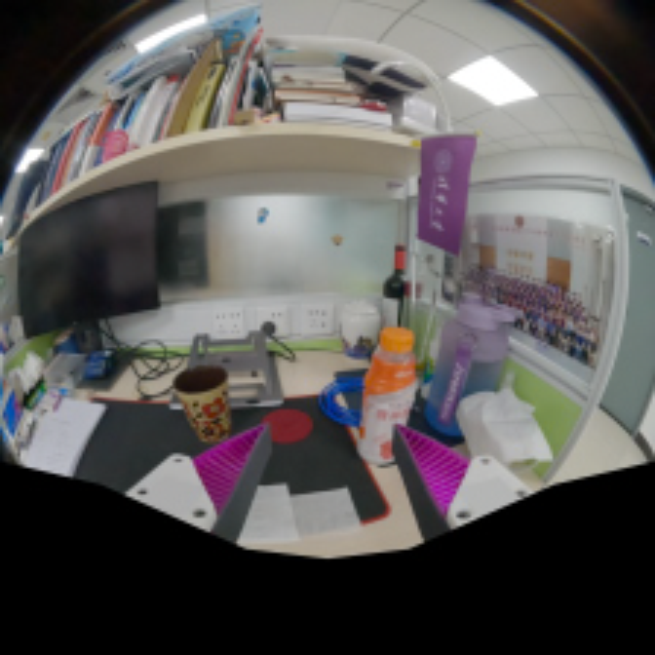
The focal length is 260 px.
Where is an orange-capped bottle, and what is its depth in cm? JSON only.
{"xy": [387, 390], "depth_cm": 27.6}
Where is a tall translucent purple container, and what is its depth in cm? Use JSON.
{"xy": [469, 358], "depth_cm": 31.9}
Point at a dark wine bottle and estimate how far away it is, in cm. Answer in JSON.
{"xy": [399, 290], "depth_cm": 61.7}
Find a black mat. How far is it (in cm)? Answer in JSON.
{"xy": [279, 463], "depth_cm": 33.5}
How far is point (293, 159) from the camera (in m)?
0.481
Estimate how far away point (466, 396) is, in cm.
33.6
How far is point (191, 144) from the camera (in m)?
0.318
